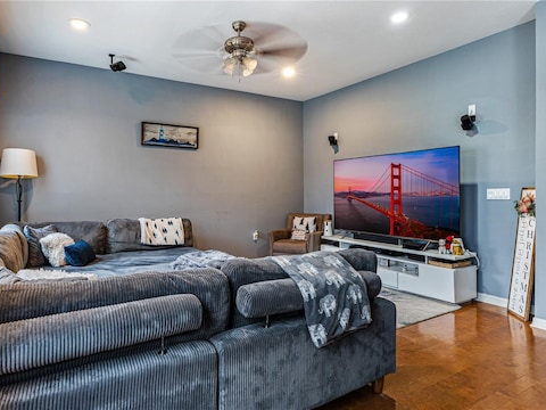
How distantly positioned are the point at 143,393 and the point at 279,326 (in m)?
0.62

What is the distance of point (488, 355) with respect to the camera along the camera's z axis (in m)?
2.63

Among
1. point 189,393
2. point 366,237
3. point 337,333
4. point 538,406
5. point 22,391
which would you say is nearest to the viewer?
point 22,391

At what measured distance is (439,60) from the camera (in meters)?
4.21

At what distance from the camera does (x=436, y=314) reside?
346cm

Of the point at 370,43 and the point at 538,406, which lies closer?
the point at 538,406

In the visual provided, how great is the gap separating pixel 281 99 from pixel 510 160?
10.8 feet

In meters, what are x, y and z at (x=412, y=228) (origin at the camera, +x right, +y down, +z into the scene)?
(1.57, 0.26, 4.27)

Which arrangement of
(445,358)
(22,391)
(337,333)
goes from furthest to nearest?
(445,358) → (337,333) → (22,391)

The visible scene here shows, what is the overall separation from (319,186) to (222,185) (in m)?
1.59

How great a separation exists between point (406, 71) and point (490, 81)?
3.31 feet

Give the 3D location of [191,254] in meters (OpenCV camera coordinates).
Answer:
(-0.71, 0.43, 3.11)

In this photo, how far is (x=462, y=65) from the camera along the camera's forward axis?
158 inches

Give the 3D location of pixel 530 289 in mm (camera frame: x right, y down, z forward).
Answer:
(2239, 741, 3374)

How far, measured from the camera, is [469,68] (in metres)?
3.96

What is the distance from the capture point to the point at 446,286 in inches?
148

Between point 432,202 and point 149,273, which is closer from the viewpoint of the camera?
point 149,273

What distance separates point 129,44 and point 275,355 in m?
3.44

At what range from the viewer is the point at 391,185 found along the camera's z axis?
4465 mm

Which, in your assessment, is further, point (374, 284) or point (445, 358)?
point (445, 358)

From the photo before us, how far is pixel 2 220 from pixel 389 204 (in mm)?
4422

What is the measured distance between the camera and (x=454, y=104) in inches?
161

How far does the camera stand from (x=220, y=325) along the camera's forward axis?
60.4 inches
